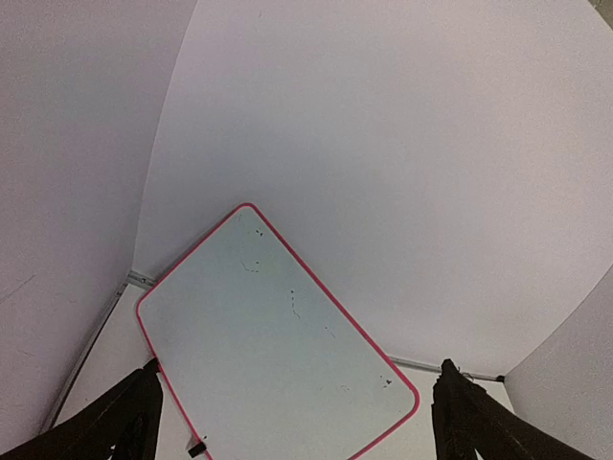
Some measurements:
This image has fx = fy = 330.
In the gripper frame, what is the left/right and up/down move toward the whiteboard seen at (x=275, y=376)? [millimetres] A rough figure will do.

32 mm to the left and 274 mm down

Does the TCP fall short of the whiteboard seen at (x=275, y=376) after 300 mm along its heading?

no

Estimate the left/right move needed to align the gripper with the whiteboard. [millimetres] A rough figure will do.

32 mm to the left

